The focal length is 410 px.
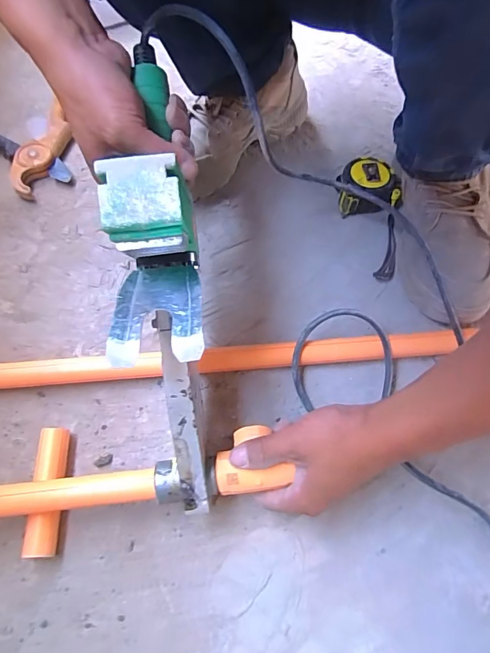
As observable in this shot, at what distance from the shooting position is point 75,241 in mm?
515

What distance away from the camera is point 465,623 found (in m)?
0.341

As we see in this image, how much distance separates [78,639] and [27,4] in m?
0.480

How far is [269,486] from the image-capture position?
33.6 cm

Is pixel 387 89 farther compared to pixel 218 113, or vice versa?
pixel 387 89

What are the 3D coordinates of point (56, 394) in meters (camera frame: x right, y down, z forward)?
(-0.195, 0.071, 0.424)

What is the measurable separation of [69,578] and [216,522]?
0.433 feet

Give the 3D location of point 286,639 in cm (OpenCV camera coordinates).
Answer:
(3.3, 25.4, 33.3)

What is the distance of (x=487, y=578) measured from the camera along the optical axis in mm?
355

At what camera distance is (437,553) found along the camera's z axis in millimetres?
362

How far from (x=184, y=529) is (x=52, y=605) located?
0.394ft

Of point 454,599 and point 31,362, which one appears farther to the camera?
point 31,362

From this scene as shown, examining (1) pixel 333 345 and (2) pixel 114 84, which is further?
(1) pixel 333 345

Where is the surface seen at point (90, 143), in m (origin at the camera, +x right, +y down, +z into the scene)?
(-0.114, -0.136, 0.304)

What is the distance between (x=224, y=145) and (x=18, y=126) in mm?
314

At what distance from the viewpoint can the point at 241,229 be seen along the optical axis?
523mm

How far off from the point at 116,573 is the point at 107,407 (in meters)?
0.149

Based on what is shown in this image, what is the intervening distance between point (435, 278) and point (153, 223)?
317mm

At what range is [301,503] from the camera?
32.7 cm

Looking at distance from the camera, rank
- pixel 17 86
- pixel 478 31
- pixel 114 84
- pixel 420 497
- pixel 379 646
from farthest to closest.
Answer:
pixel 17 86, pixel 420 497, pixel 379 646, pixel 114 84, pixel 478 31

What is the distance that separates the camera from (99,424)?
1.349ft

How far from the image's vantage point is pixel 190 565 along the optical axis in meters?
0.357

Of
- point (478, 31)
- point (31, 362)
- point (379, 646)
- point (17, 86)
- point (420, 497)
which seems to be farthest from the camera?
point (17, 86)
